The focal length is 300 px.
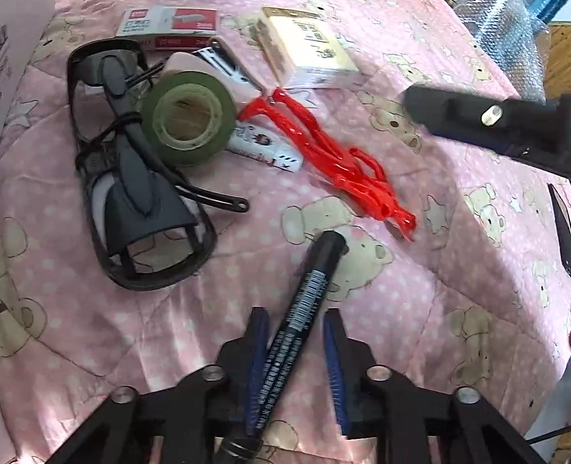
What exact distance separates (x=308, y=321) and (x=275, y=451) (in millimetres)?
61

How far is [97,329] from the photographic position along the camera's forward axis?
0.095m

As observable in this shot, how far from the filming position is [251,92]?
0.481ft

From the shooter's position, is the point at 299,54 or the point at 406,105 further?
the point at 299,54

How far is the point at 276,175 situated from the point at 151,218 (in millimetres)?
73

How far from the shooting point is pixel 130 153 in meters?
0.107

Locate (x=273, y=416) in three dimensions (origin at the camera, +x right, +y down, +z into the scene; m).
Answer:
(-0.006, 0.077, 0.107)

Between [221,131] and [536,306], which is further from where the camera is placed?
[536,306]

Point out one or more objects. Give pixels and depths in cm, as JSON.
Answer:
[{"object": "pink quilt", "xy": [463, 309], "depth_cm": 17.0}, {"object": "black marker", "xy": [294, 323], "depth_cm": 12.2}]

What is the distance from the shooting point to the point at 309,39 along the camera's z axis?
0.579 ft

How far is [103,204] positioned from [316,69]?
0.150 meters

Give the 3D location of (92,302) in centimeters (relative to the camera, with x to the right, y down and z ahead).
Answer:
(-7.7, 2.8, 9.9)

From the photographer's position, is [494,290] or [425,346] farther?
[494,290]

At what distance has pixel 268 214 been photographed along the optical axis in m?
0.143

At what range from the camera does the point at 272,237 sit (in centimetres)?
14.0

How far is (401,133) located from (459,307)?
13.8cm

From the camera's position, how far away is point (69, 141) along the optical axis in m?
0.117

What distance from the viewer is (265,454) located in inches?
3.94
